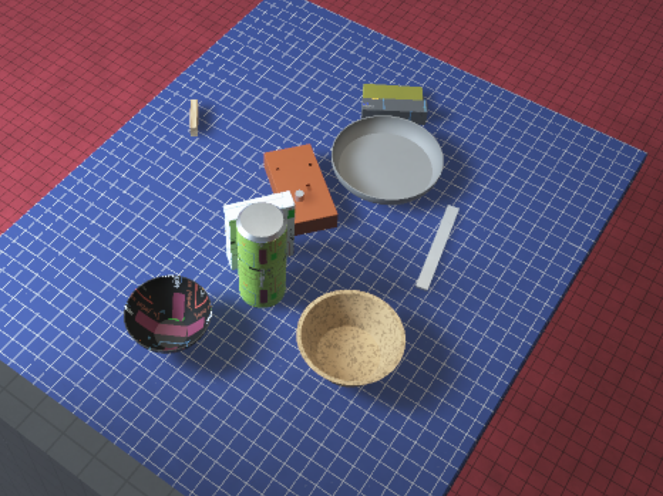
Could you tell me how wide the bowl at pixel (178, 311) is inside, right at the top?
92mm
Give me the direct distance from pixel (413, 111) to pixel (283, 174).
201mm
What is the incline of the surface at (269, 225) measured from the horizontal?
0 deg
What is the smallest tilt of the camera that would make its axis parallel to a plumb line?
36 deg
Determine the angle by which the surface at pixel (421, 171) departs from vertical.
90 deg
